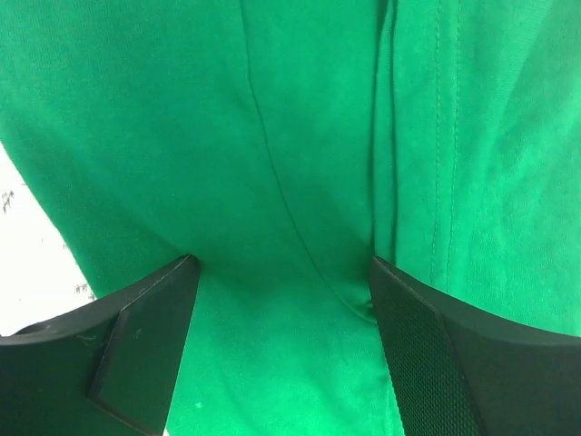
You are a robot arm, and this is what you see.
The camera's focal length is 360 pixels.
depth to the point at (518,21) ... 11.7 cm
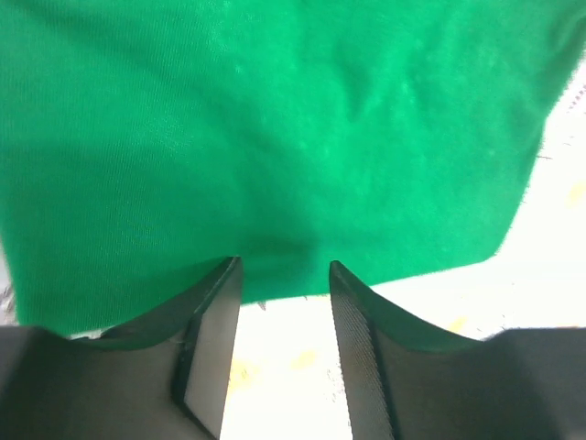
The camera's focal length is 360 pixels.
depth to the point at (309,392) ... 24.1 cm
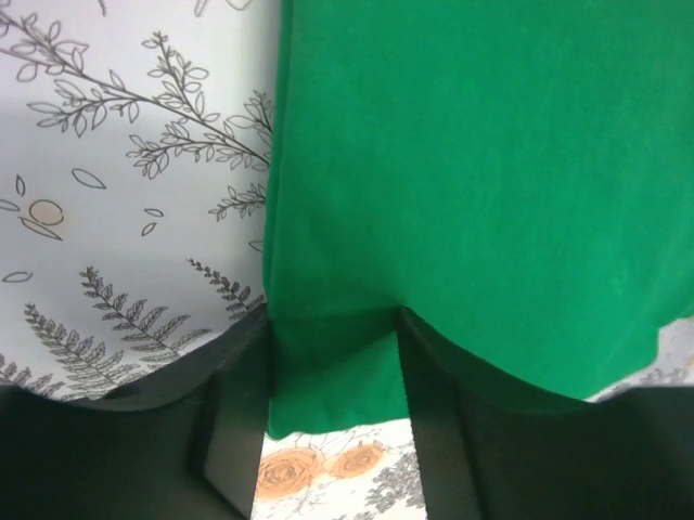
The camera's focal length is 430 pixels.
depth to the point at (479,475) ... 6.2 cm
